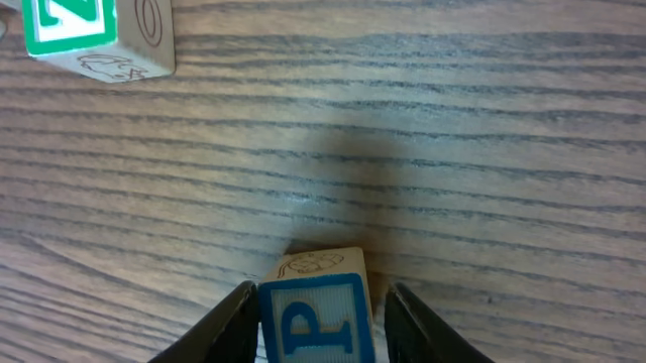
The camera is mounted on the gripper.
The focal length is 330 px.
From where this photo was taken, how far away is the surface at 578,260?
0.107 m
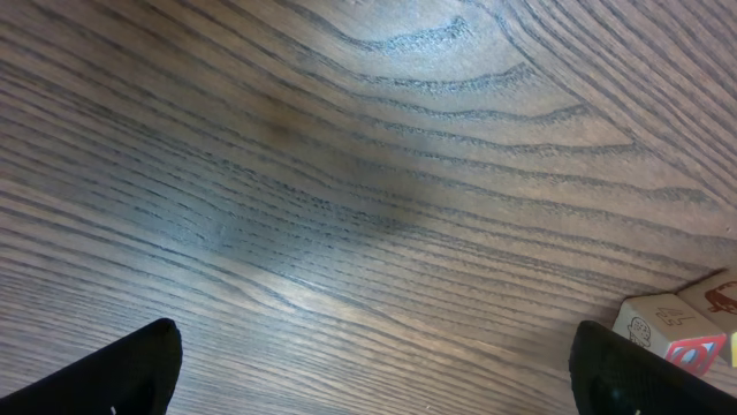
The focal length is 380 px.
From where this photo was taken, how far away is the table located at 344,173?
0.145 m
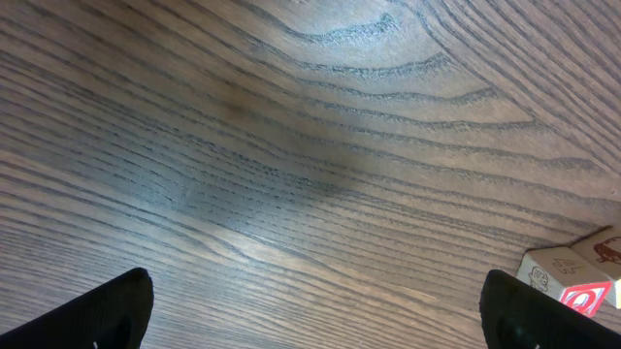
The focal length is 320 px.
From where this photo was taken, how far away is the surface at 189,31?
0.119 m
